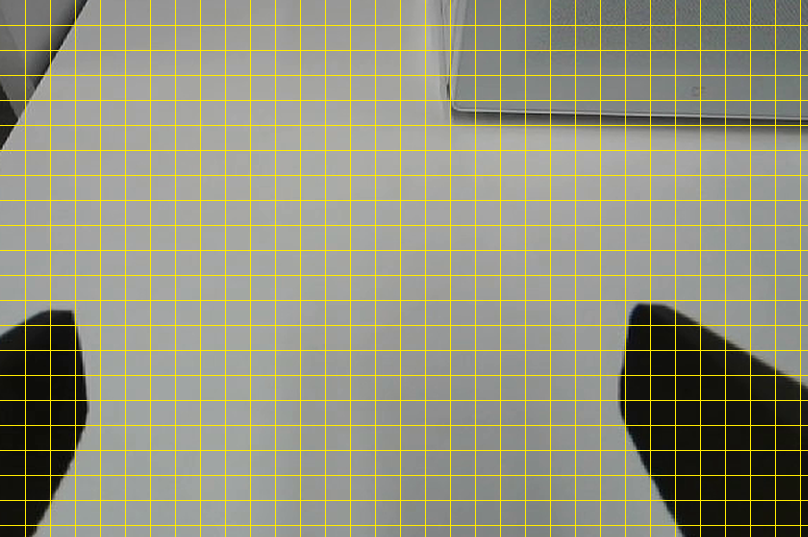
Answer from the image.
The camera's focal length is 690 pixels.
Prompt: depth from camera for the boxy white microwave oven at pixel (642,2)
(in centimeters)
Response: Approximately 42.5 centimeters.

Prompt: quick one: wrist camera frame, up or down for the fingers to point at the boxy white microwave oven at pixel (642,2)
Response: That's a move up.

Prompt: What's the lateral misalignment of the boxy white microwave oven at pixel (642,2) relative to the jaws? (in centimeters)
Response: Probably 17.9 centimeters right.

